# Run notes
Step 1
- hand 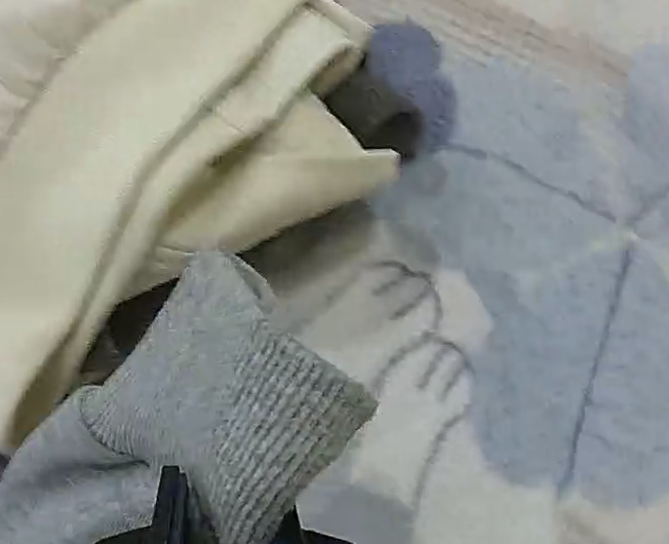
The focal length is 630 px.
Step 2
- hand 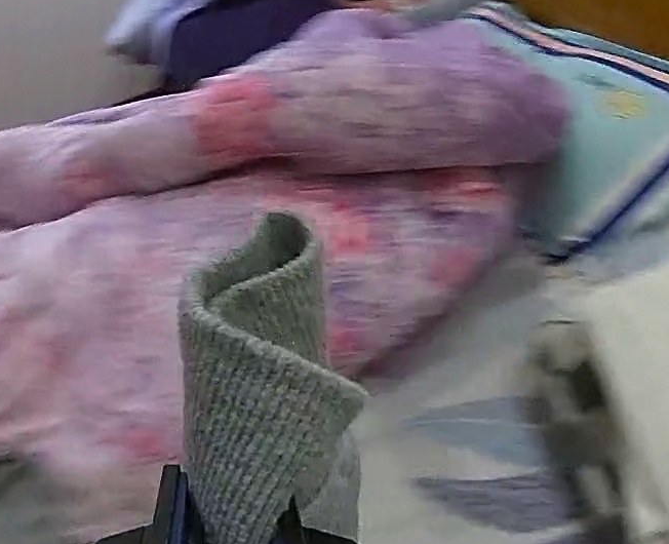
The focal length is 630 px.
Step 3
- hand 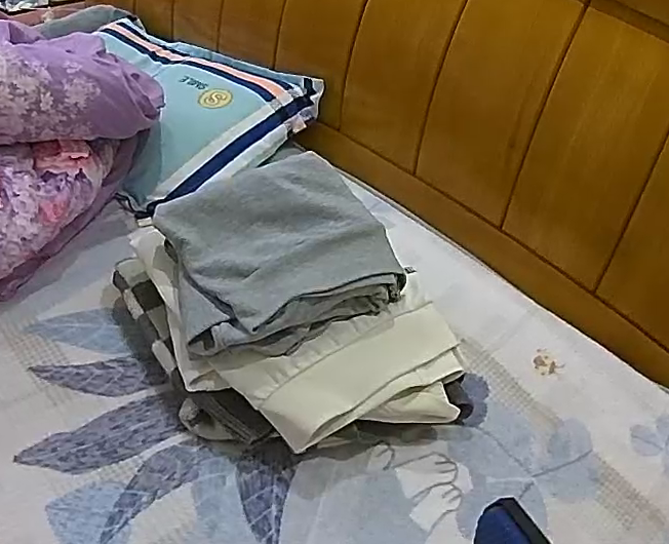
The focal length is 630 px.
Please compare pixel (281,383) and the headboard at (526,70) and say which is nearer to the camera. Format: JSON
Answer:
{"answer": "pixel (281,383)"}
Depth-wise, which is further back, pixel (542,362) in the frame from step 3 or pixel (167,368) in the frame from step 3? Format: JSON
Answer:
{"answer": "pixel (542,362) in the frame from step 3"}
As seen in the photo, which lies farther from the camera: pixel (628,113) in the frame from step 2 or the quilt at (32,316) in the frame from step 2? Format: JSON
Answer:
{"answer": "pixel (628,113) in the frame from step 2"}
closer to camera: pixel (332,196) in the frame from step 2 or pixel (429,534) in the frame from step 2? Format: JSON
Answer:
{"answer": "pixel (429,534) in the frame from step 2"}
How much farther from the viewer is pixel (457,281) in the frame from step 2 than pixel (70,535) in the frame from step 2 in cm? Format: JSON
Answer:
{"answer_cm": 11.5}
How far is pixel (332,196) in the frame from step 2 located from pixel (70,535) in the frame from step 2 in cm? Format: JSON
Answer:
{"answer_cm": 45.5}
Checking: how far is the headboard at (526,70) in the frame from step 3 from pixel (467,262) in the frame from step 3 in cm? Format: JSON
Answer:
{"answer_cm": 31.7}
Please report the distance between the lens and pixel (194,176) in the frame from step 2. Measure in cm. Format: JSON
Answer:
{"answer_cm": 74.0}
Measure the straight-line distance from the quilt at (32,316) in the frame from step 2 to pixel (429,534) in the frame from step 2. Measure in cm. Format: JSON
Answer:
{"answer_cm": 50.4}
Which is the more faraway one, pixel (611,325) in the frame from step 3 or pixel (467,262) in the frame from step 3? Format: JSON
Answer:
{"answer": "pixel (467,262) in the frame from step 3"}
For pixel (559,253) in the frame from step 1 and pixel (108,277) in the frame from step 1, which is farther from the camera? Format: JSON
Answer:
{"answer": "pixel (559,253) in the frame from step 1"}
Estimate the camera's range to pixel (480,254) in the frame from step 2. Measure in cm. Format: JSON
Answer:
{"answer_cm": 69.7}
